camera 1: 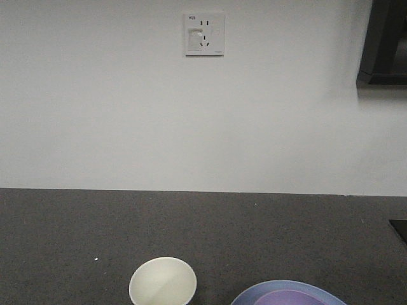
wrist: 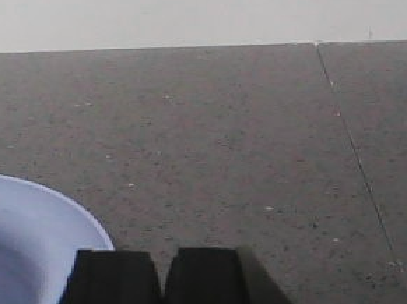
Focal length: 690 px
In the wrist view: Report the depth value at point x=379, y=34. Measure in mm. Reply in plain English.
Close to 628mm.
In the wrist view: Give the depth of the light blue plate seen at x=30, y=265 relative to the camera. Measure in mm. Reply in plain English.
The camera is 309mm from the light blue plate seen at x=30, y=265.
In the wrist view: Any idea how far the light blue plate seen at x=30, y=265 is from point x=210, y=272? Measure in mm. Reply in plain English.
I get 218mm.
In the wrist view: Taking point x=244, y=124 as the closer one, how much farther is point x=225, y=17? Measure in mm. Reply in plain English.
159mm behind.
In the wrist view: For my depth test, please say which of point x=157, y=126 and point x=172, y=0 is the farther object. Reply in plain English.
Point x=172, y=0 sits farther back.
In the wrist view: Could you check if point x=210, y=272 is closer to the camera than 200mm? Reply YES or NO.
YES
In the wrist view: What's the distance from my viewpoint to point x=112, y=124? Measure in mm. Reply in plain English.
Its depth is about 476mm.
